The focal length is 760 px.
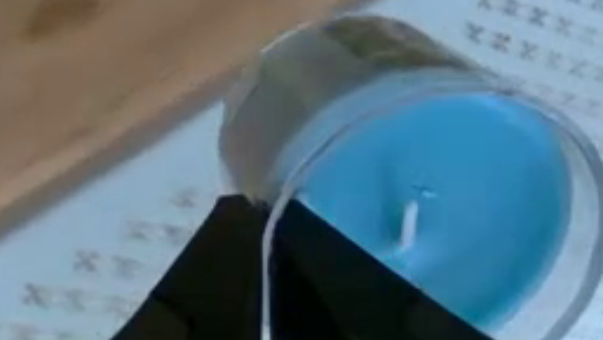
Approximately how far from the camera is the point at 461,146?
11.7 centimetres

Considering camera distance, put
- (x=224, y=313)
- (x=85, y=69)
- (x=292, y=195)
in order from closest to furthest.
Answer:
1. (x=224, y=313)
2. (x=292, y=195)
3. (x=85, y=69)

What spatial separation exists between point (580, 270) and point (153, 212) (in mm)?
120

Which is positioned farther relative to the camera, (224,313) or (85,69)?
(85,69)

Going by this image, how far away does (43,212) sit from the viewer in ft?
0.645

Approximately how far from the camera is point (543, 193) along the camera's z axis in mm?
121

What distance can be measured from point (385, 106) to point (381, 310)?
0.040 metres

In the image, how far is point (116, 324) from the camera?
21.4cm

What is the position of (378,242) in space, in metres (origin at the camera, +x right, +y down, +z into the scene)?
(0.011, 0.011, 0.120)

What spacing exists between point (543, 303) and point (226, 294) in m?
0.067

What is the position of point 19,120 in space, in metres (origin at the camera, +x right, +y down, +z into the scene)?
(-0.130, -0.022, 0.336)

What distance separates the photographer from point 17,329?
0.201 m

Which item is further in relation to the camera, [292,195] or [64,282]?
[64,282]

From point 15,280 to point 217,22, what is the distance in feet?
0.664

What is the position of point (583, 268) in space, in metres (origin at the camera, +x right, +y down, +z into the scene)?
(0.042, 0.015, 0.125)

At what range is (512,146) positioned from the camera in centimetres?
11.8

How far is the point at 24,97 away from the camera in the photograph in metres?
0.334

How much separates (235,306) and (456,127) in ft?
0.178

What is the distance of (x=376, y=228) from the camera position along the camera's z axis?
0.390ft

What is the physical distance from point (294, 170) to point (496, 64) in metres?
0.165

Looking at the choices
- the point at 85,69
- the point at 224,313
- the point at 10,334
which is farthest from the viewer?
the point at 85,69

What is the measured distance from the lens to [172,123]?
20.9 centimetres
